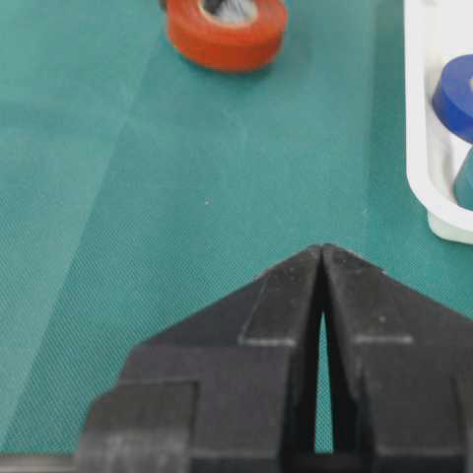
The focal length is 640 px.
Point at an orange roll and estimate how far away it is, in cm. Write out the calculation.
Position in the image: (228, 31)
Endpoints: (168, 35), (283, 35)
Size in pixels = 283 - 168 = 115 px
True size ≈ 6.9 cm
Distance from the camera = focal length · true size / size in pixels = 640 · 6.9 / 115 = 38.4 cm
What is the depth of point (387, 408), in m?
0.072
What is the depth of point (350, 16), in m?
0.451
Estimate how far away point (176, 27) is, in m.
0.382
